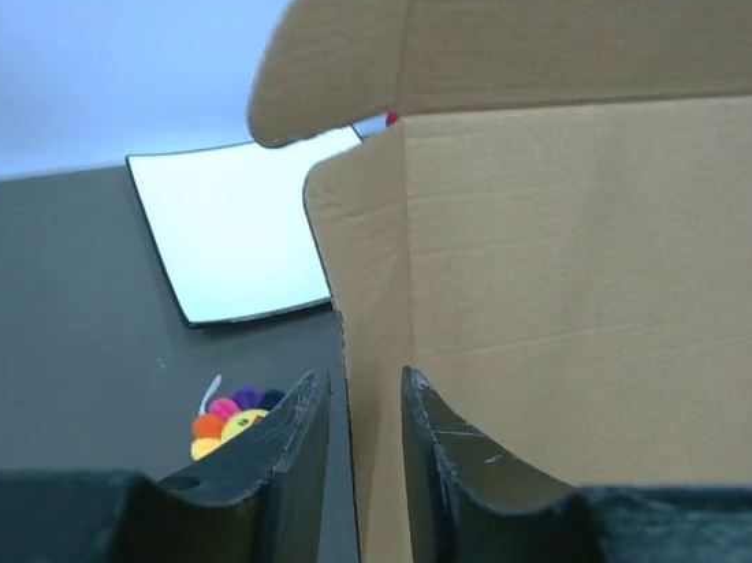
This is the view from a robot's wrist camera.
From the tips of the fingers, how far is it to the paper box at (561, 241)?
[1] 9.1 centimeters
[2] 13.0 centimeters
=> 1
